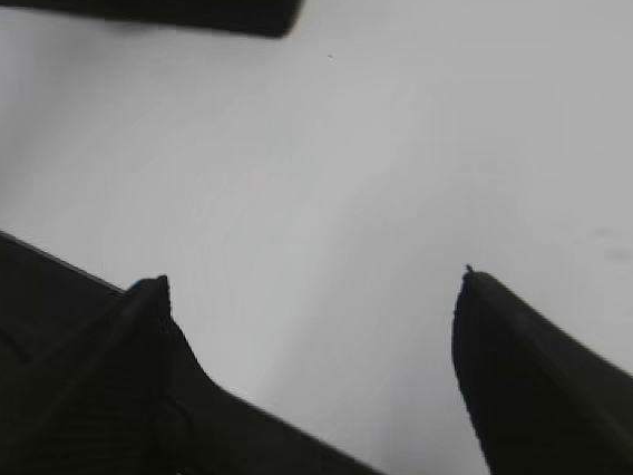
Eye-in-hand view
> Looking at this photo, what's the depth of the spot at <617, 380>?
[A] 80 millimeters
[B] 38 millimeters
[A] 80 millimeters
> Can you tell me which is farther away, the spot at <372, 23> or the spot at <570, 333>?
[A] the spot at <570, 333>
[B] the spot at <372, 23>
[B] the spot at <372, 23>
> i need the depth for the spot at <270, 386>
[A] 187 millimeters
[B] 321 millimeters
[B] 321 millimeters
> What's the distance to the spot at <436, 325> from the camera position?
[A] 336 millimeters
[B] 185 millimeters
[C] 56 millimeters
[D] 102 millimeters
[A] 336 millimeters
